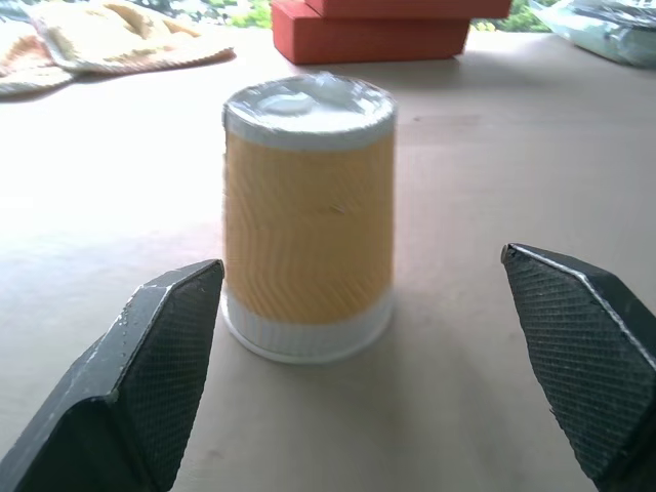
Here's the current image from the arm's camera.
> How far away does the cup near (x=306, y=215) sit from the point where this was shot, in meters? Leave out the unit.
0.123
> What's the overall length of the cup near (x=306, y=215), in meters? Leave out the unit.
0.108
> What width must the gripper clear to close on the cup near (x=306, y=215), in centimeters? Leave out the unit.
6.2
